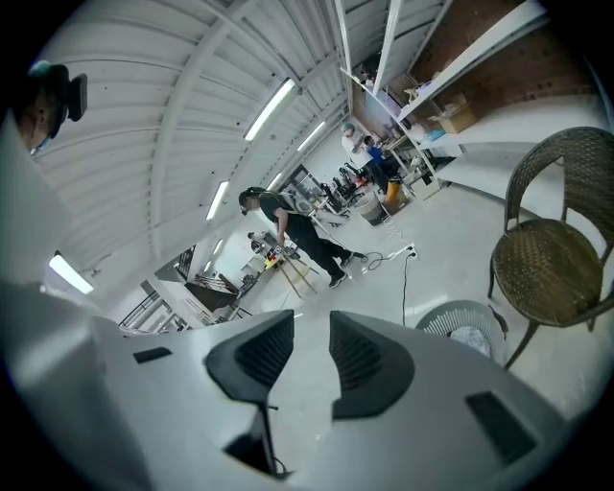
> Does the point at 403,160 sit beyond the 1 m mark from the camera?
(1) Yes
(2) No
(1) Yes
> What's the depth of the point at 303,110 in this frame?
(1) 3.1 m
(2) 6.3 m
(3) 1.5 m
(1) 3.1 m
> Not the pixel distance, the real one: how far is the point at 403,160 from the point at 415,251?
(1) 3.9 m
(2) 7.4 m
(1) 3.9 m
> Tell me the distance from the camera to the point at 393,273.
(1) 0.6 m
(2) 5.5 m
(3) 1.2 m
(4) 2.5 m
(3) 1.2 m
> Compare the depth of the point at 415,251 and the point at 401,156. Which is farther?
(1) the point at 401,156
(2) the point at 415,251
(1) the point at 401,156
> what depth is the point at 339,139 at
(1) 2.8 m
(2) 4.7 m
(3) 1.6 m
(2) 4.7 m
> does the point at 315,173 sit further than 3 m away from the lens
(1) No
(2) Yes
(2) Yes
